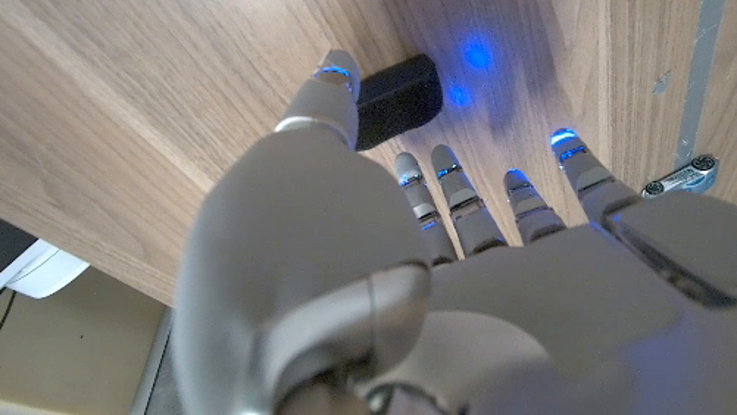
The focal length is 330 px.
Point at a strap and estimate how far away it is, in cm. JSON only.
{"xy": [394, 99], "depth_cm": 18.0}
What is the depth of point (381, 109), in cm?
18.1
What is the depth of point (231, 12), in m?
0.16
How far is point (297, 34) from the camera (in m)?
0.18
